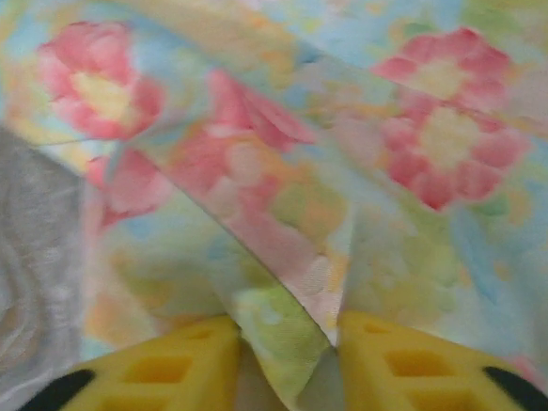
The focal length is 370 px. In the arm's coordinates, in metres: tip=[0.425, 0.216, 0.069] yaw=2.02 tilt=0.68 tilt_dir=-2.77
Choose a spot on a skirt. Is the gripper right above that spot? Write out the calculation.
Skirt: at (283, 341)
Going straight down, the gripper lands at: (288, 330)
Offset right in the image ≈ -0.001 m
Offset up in the image ≈ 0.000 m
Image right, in the arm's axes = (cos(yaw), sin(yaw)) = (cos(2.02), sin(2.02)) = (-0.434, 0.901)
Image up, in the arm's axes = (-sin(yaw), cos(yaw)) = (-0.901, -0.434)
Move = offset right · image right + offset up · image up = -0.001 · (-0.434, 0.901) + 0.000 · (-0.901, -0.434) = (0.000, -0.001) m
New position = tip + move = (0.425, 0.216) + (0.000, -0.001) = (0.425, 0.215) m
Distance to move = √(0.000² + (-0.001)²) = 0.001 m
Lined up (within 0.02 m)? 0.001 < 0.02, so yes
